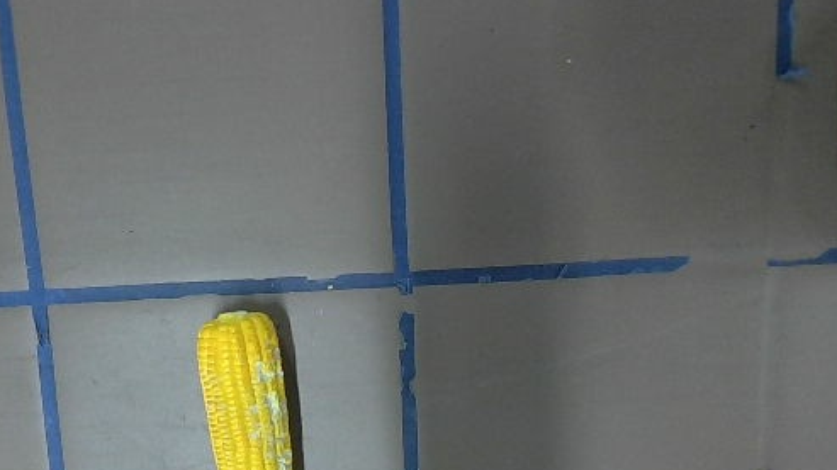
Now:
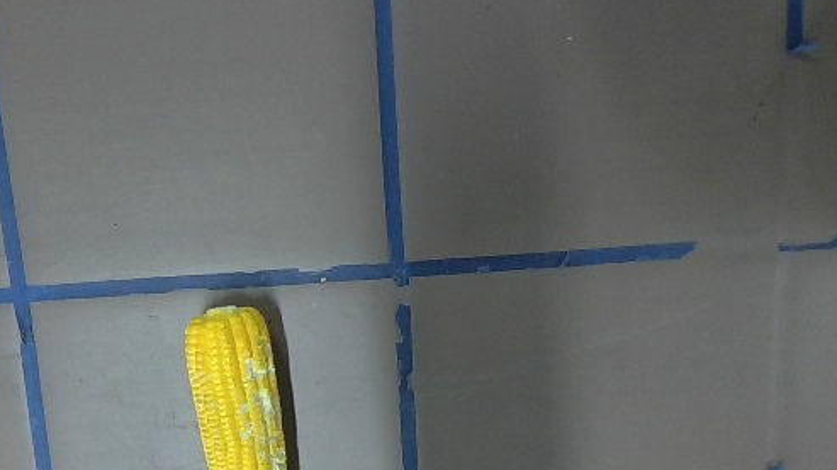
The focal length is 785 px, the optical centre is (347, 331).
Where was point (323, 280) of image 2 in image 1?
[330, 288]
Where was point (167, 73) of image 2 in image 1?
[184, 88]
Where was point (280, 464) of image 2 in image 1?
[287, 464]
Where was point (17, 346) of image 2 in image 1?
[34, 348]
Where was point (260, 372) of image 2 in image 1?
[269, 375]
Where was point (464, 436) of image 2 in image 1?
[464, 441]
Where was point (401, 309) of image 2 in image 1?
[405, 317]
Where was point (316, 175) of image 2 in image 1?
[325, 187]
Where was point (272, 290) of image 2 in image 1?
[281, 297]
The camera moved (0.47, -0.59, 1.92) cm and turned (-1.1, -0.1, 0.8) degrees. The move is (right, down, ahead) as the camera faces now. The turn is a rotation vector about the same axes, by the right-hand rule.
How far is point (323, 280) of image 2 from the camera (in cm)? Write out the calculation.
Same point in image 1: (330, 288)
Lens distortion: small
With the camera's turn undone = (330, 288) rotated by (1.1, 0.1, -0.8) degrees = (331, 273)
Parallax in x = 331 − 323 = 8 px, too small to triangulate
Estimated depth ≈ 49.5 cm
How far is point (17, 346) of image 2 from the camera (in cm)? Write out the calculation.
Same point in image 1: (34, 348)
Lens distortion: small
With the camera's turn undone = (34, 348) rotated by (1.1, 0.1, -0.8) degrees = (36, 337)
Parallax in x = 36 − 17 = 19 px
Pixels from centre = 36 − 347 = -311 px
Depth = (focal length × move right − pixels from centre × move ahead) ÷ parallax = (785 × 0.47 − (-311) × 1.92) ÷ 19 = (368.95 − (-597.12)) ÷ 19 = 966.07 ÷ 19 = 50.8 cm
